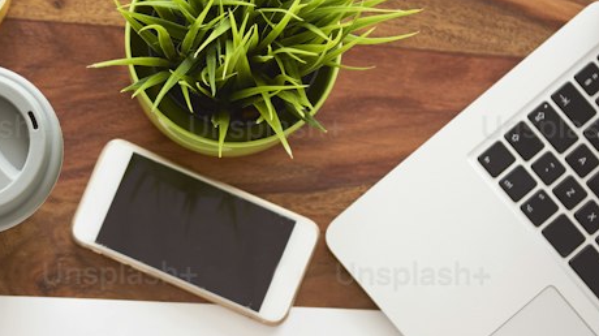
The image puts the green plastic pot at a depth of 91.5 cm.
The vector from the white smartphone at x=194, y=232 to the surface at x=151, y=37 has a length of 10.4 cm.
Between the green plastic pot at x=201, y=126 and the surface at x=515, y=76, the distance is 17.2 cm.
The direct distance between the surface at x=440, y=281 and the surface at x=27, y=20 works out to 25.2 cm.
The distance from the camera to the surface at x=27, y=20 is 95.3 cm.
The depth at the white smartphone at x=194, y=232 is 93.1 cm.
